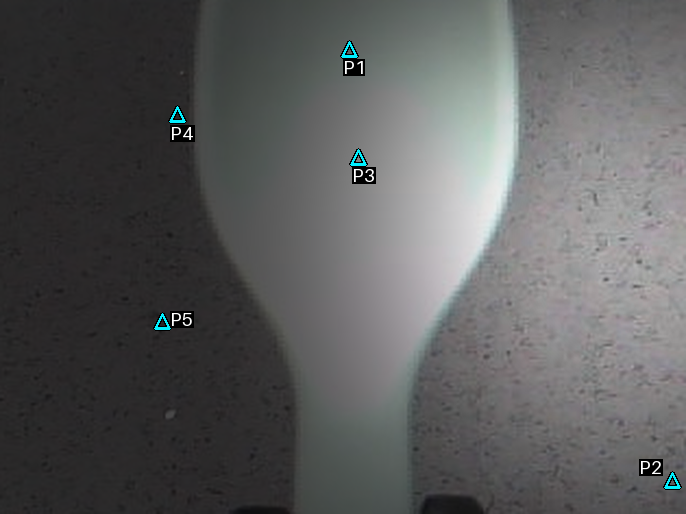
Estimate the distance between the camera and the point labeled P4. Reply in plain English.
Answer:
The point labeled P4 sits about 59.4 centimetres away.
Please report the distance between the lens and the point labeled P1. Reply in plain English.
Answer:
I'd estimate 15.6 centimetres.
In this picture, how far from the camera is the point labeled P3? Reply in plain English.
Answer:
15.2 centimetres.
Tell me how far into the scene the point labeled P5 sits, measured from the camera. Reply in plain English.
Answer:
Estimated at 50.1 centimetres.
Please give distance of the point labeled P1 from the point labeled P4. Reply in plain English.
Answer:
Straight line: 45.0 centimetres.
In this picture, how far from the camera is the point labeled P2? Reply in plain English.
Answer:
The point labeled P2 sits about 46.3 centimetres away.
